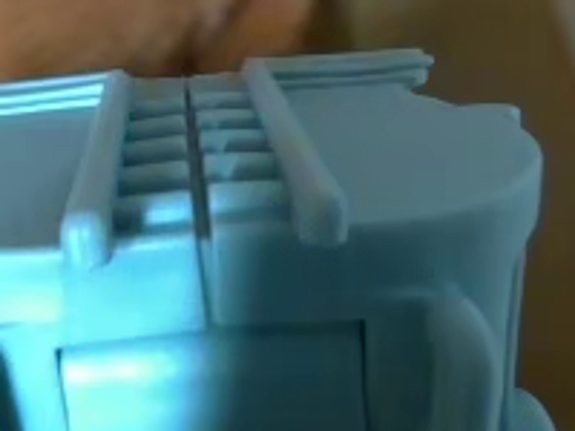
At what distance from the camera does the point at column 432, row 415 appear (centimetres)? Roughly 6.1 centimetres
So how far away from us is the grey-blue underside at column 214, row 406 in this picture (centimetres)? Roughly 6.0 centimetres
In three-dimensional space, how far apart are the grey-blue underside at column 214, row 406 and the point at column 122, row 377 (centimetres)? Roughly 0.6 centimetres
Tell me the distance from the camera to the point at column 426, row 150. Measure in centimetres. Roughly 7.3 centimetres
Find the distance between the point at column 122, row 377 and the camera. Measure in centimetres. Roughly 5.9 centimetres
Q: distance between the point at column 406, row 380 and the point at column 432, row 415 (centimetres)? Roughly 0.3 centimetres
Report the depth value at the point at column 406, row 380. Measure in centimetres. Roughly 6.1 centimetres
